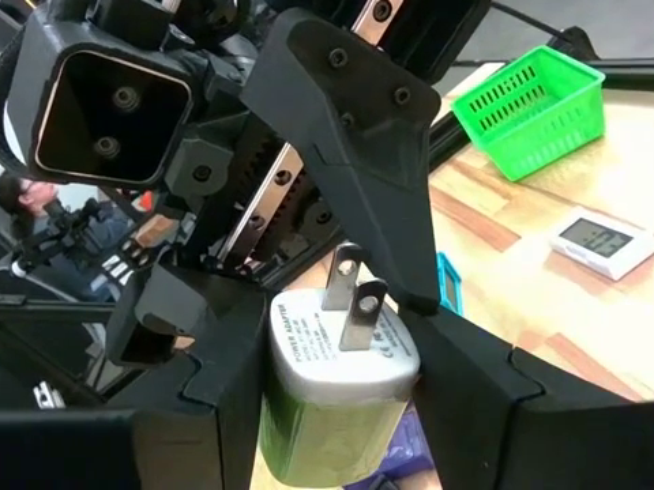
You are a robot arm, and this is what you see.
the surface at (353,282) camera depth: 0.10 metres
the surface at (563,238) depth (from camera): 0.33 metres
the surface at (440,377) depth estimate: 0.08 metres
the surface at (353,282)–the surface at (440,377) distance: 0.03 metres
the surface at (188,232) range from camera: 0.17 metres
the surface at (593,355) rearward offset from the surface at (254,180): 0.11 metres
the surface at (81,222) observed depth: 1.70 metres
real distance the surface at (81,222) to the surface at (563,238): 1.79 metres
